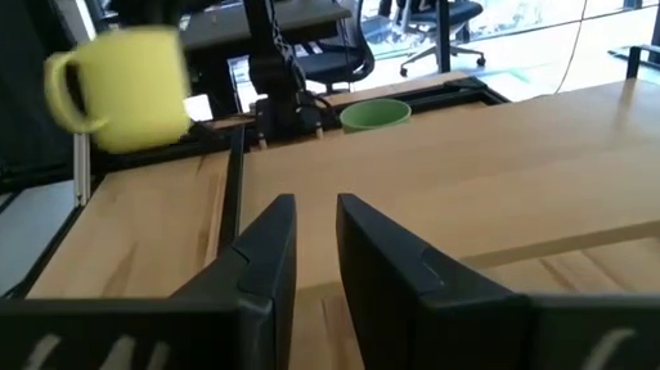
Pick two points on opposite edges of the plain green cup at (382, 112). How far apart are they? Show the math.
Actual size ≈ 9.0 cm
Endpoints: (341, 120), (409, 107)
Size in pixels = √((409 - 341)² + (120 - 107)²) = 69 px
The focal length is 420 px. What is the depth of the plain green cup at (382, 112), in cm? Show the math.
Depth = focal length · actual size / size in pixels = 420 · 9.0 / 69 = 54.8 cm
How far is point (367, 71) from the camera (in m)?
2.90
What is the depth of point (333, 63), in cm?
282.3
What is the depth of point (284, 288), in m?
0.07
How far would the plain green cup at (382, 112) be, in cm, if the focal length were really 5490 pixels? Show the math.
Depth = focal length · actual size / size in pixels = 5490 · 9.0 / 69 = 716.1 cm
